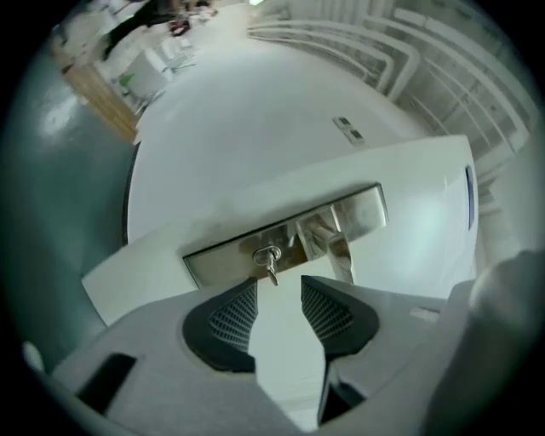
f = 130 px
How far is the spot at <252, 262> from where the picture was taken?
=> 145 millimeters
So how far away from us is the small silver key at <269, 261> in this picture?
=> 142 millimeters
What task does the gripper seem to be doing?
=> It seems to be reaching for a key in a door lock, perhaps to turn it or pull it out.
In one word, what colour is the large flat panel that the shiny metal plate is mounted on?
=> White
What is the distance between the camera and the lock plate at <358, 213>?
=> 144 millimeters
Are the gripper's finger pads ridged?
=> Yes, they're ridged.
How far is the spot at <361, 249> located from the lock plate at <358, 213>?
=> 59 millimeters
